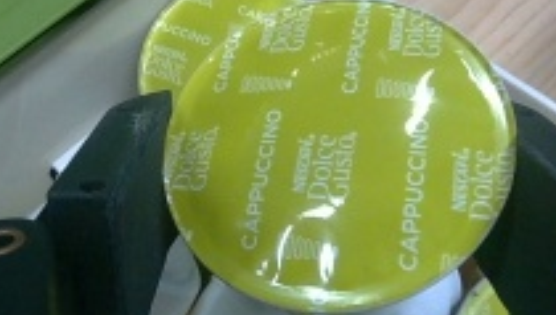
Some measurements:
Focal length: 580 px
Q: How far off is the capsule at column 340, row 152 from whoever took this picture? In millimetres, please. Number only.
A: 84
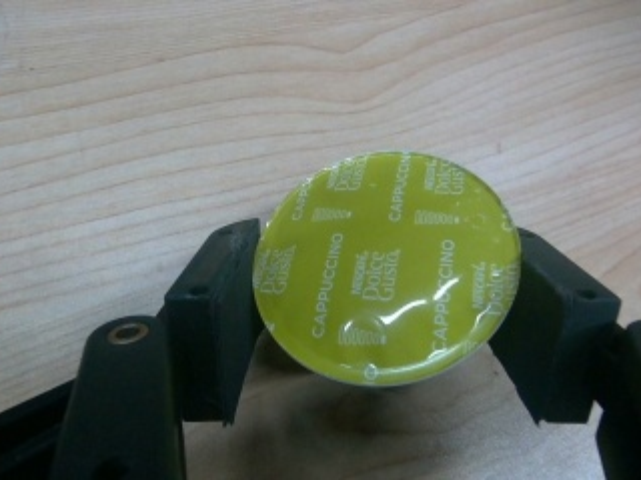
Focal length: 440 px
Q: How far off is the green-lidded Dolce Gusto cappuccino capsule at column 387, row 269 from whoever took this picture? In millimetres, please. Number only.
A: 82
